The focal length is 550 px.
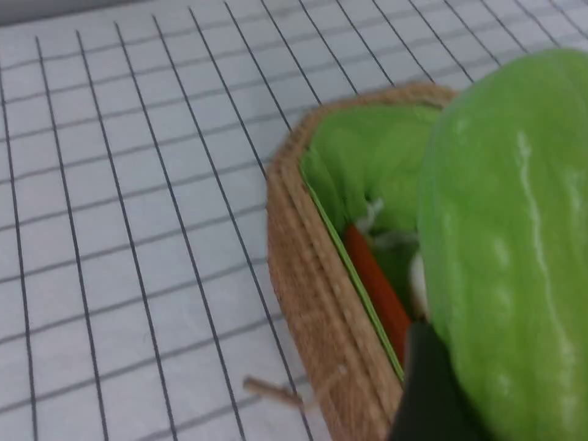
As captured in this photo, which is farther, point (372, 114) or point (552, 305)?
point (372, 114)

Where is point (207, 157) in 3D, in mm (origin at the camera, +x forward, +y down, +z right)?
(529, -59, -80)

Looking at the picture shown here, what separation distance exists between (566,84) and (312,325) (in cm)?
23.4

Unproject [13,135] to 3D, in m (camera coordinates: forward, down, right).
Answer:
(0.547, -0.081, -0.264)

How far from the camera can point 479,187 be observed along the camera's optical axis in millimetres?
107

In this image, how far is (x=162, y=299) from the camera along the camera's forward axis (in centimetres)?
43.5

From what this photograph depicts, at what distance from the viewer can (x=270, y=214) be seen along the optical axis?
36.6 cm

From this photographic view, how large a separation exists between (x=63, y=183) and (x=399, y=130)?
306mm

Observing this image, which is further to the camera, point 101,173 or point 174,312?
point 101,173

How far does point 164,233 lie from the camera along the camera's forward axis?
474 mm

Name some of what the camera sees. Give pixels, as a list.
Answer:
- orange carrot [376,288]

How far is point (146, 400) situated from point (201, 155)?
0.236 m

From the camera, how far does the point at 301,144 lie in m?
0.366

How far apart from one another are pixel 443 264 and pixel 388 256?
0.307 m

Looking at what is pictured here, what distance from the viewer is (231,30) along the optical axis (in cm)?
65.6

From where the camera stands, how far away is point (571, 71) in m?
0.114

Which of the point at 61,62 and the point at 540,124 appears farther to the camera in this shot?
the point at 61,62

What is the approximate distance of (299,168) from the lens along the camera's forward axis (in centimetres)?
35.4
